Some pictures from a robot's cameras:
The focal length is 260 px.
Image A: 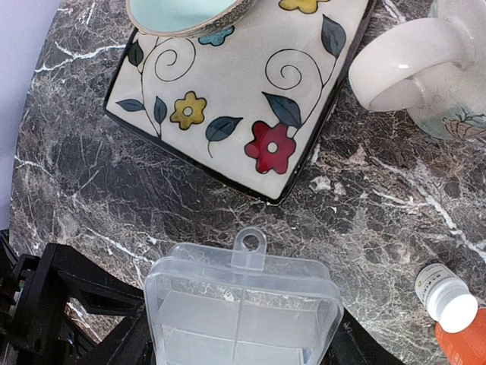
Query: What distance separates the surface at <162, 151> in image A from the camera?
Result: 24.1 centimeters
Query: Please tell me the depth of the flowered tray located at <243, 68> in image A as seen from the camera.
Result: 20.1 centimeters
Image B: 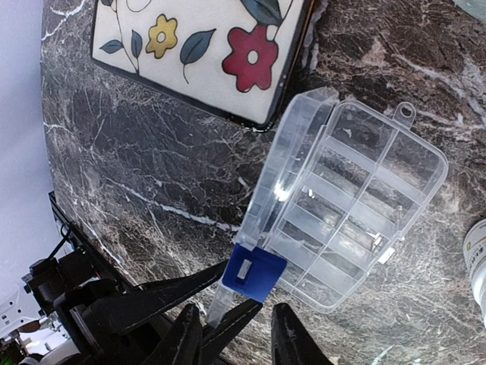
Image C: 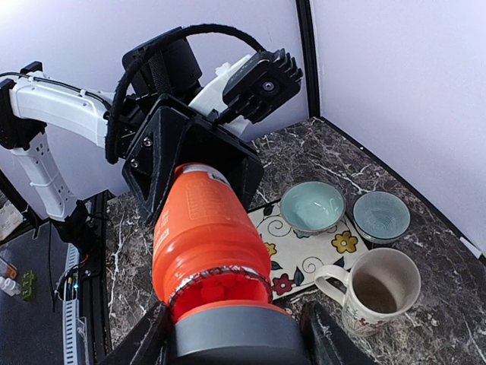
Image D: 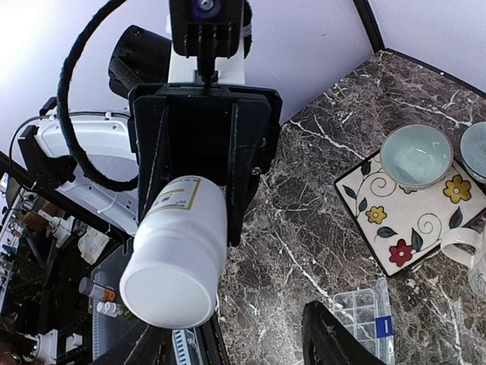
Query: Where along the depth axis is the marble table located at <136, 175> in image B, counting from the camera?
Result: 25.6 centimeters
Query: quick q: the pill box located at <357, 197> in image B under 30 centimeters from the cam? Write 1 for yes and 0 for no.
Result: 1
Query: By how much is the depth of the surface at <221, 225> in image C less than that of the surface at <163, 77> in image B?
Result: 7.1 centimeters
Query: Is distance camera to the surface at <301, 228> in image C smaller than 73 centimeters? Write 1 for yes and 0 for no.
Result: 1
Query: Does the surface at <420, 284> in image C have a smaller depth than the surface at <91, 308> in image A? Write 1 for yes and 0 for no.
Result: 0
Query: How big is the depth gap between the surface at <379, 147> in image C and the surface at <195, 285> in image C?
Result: 52.0 centimeters
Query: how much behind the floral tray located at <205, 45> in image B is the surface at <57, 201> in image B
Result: 33.0 centimeters
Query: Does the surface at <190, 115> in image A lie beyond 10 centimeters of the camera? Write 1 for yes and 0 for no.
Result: 1
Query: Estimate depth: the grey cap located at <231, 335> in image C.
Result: 6.5 centimeters
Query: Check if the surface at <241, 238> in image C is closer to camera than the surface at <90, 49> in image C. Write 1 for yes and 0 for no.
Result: 1
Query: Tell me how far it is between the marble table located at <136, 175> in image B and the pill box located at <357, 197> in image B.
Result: 20.8 centimeters
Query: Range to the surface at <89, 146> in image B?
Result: 30.4 centimeters
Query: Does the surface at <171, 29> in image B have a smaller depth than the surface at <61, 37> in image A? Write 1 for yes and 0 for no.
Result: 1
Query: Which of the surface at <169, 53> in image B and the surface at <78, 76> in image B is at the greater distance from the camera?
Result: The surface at <78, 76> in image B
